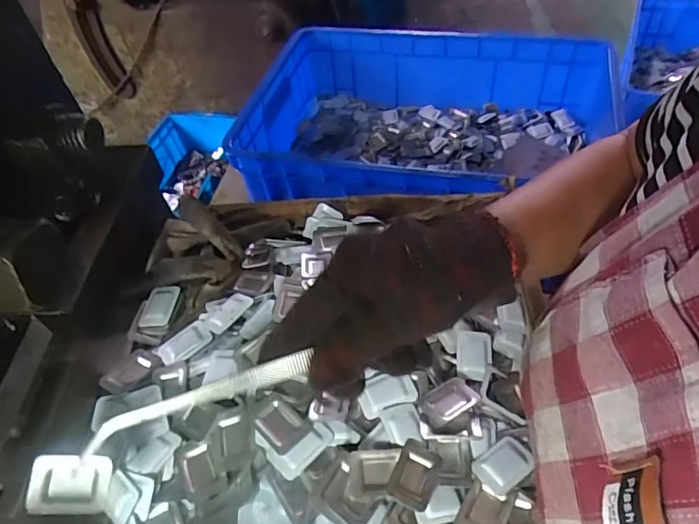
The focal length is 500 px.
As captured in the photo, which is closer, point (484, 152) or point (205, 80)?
point (484, 152)

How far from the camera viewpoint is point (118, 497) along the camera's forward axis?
0.330 metres

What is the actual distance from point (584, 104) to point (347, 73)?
16.02 inches

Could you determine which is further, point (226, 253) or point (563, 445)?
point (226, 253)

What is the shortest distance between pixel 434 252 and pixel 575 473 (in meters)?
0.136

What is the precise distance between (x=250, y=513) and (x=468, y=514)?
13.4 centimetres

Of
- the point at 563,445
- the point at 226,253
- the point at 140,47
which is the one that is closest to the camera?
the point at 563,445

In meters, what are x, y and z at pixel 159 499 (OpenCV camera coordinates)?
(-0.123, 0.154, 0.334)

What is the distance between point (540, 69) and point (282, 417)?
2.318 feet

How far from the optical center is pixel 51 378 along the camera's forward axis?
335mm

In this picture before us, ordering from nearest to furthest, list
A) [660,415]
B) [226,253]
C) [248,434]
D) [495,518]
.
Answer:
[660,415]
[495,518]
[248,434]
[226,253]

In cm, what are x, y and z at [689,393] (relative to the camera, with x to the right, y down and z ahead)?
(14.0, 5.4, 20.4)

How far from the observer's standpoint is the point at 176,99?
1.651 meters

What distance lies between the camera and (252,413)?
346 mm

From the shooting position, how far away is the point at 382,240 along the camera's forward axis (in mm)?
291

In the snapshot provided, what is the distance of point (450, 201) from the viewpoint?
491mm

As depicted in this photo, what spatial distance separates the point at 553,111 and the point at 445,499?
738 millimetres

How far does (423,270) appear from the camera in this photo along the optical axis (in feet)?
0.960

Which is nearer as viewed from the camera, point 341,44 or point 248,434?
point 248,434

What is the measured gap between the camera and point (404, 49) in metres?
0.834

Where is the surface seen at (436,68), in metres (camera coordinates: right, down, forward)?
(0.151, -0.334, 0.860)

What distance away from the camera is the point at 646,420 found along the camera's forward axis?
22.0cm

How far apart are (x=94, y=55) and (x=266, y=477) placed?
1501 mm
